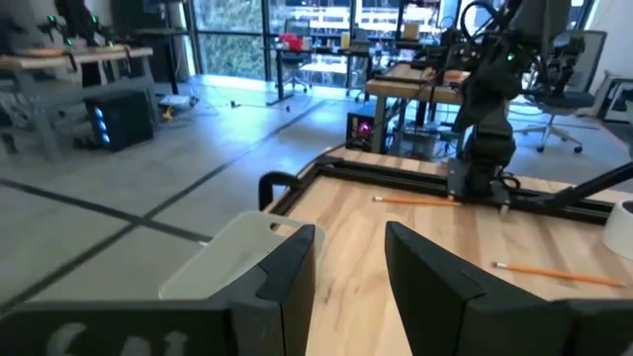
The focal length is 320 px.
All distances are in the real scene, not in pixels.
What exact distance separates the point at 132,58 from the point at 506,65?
145.53 inches

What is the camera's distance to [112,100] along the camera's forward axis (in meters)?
2.826

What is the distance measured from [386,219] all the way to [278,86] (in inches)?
177.69

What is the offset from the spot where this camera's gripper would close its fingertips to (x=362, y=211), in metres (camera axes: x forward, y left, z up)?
(0.546, -0.077, -0.042)

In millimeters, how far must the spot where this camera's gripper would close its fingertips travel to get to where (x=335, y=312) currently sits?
354

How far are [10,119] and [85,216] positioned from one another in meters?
1.692

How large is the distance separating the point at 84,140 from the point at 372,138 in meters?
2.716

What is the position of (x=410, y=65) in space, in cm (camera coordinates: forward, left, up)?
(232.9, -66.6, 84.3)

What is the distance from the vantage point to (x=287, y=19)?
14.680 feet

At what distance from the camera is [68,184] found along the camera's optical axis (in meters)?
2.429

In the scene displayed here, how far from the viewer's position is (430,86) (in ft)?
6.047

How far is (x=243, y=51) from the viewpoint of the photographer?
4.925 metres

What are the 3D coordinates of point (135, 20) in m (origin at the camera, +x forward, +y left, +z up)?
(3.426, 1.995, 1.742)

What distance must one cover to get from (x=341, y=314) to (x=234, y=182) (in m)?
2.226

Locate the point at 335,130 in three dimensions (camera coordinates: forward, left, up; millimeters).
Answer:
(3700, -187, 592)

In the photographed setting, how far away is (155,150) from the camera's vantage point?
3.039 metres

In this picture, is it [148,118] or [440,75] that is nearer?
[440,75]

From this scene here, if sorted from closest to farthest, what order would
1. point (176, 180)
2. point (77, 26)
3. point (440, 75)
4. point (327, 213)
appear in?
point (327, 213) → point (440, 75) → point (176, 180) → point (77, 26)

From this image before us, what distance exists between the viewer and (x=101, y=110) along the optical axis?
9.125 ft

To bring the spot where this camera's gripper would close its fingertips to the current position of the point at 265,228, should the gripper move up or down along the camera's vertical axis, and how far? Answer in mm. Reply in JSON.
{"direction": "down", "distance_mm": 54}

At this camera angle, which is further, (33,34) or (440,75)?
(33,34)

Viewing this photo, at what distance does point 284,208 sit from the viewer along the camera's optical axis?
2.097 ft

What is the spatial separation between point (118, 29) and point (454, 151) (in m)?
3.629

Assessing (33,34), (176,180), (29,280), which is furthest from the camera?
(33,34)

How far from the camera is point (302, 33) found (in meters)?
4.489

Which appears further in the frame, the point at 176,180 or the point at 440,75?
the point at 176,180

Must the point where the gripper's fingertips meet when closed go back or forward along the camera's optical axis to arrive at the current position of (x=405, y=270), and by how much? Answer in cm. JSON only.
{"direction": "back", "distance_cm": 2.3}
